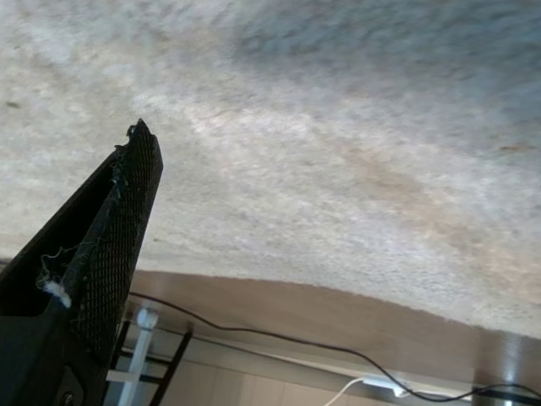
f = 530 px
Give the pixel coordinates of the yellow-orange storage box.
The camera can't see the yellow-orange storage box from here.

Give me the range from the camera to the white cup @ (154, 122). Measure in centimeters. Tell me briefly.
The camera can't see the white cup from here.

